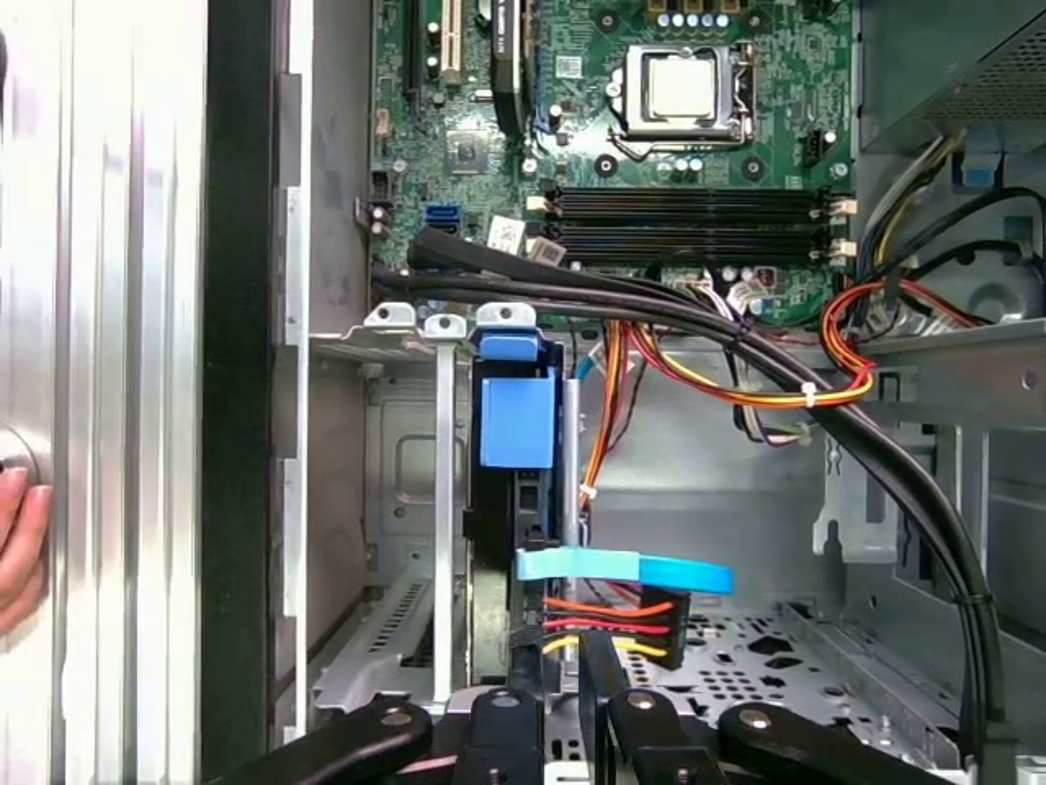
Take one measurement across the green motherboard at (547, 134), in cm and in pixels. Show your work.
Actual span ≈ 24.7 cm
Opposite edges: (373, 134), (850, 134)
Apparent span = 850 − 373 = 477 px
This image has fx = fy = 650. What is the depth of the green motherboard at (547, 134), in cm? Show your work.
Distance from the camera = focal length × actual span / apparent span = 650 × 24.7 / 477 = 33.7 cm
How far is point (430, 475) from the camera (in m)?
0.347
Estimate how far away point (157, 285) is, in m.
0.355
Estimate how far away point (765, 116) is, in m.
0.331
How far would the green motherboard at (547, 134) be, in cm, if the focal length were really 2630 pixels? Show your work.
Distance from the camera = focal length × actual span / apparent span = 2630 × 24.7 / 477 = 136.2 cm
